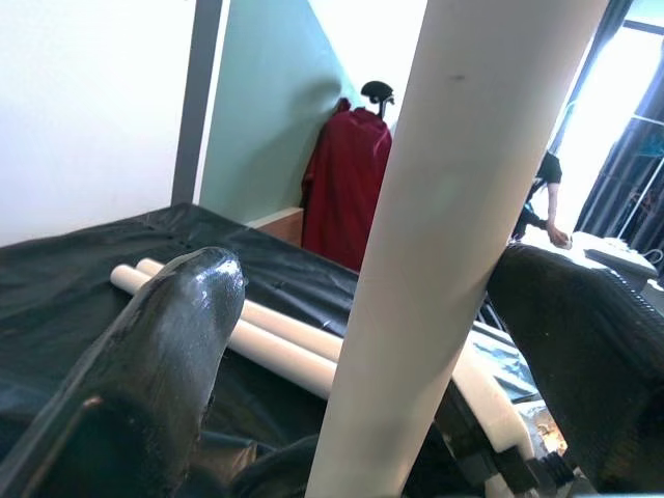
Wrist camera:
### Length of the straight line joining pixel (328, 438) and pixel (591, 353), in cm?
7.2

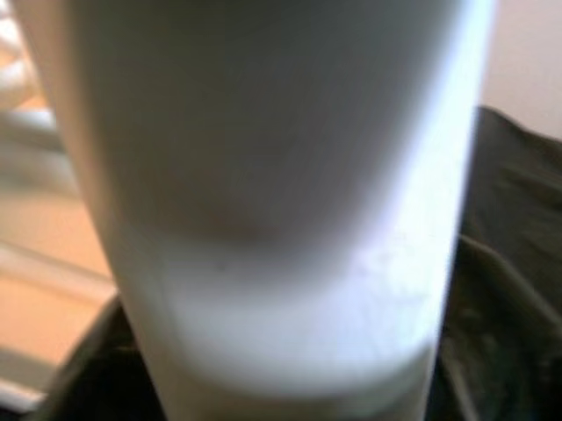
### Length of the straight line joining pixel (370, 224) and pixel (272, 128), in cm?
2.0

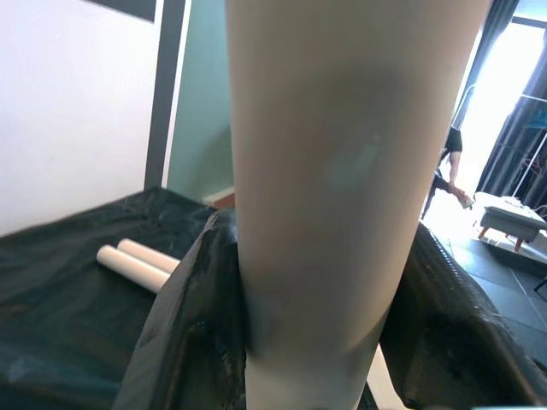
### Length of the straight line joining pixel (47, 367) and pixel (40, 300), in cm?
12.0

